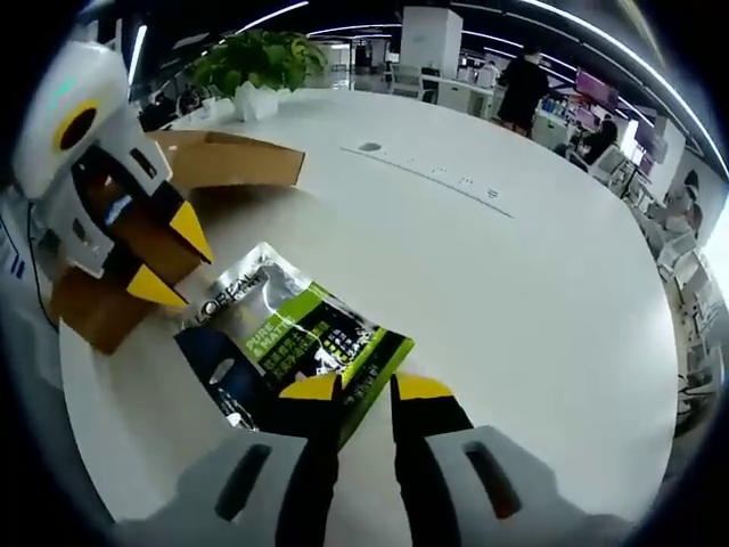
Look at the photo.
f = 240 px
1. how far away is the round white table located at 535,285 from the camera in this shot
approx. 0.19 meters
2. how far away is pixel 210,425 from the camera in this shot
approx. 0.11 meters
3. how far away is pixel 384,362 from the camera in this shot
approx. 0.14 meters
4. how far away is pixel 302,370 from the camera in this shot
approx. 0.14 meters
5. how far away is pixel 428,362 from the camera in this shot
approx. 0.15 meters
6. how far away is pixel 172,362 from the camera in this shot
approx. 0.13 meters
